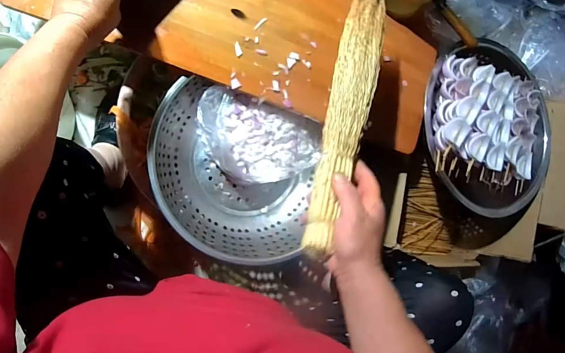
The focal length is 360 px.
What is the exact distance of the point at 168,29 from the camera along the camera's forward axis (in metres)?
0.480

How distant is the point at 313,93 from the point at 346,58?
0.126m

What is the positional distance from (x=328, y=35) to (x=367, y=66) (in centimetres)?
15.0

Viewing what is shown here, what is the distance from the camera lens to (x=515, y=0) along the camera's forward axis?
60.8cm

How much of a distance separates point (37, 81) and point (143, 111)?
36.7cm

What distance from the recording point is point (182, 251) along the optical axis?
779mm

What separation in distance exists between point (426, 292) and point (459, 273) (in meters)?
0.503

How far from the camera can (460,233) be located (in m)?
0.843

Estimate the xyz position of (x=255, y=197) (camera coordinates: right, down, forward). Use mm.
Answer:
(-50, 39, 659)

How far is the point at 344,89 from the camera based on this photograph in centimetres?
42.7

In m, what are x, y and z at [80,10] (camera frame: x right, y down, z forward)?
(-0.212, -0.164, 0.296)

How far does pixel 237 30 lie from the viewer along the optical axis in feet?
1.687

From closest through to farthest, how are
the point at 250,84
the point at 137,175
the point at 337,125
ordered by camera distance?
the point at 337,125
the point at 250,84
the point at 137,175

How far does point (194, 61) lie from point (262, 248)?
1.041 ft

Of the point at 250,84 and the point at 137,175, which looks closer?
the point at 250,84

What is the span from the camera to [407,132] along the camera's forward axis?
0.616 metres

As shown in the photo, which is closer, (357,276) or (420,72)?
(357,276)

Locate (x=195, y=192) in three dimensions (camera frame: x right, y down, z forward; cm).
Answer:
(-15.0, 3.0, 61.1)

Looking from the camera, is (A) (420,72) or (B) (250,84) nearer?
(B) (250,84)

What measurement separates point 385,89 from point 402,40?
0.099 metres

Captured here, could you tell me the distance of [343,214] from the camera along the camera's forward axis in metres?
0.376

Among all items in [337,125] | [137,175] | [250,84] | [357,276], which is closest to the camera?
[357,276]

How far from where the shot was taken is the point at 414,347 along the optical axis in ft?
1.118
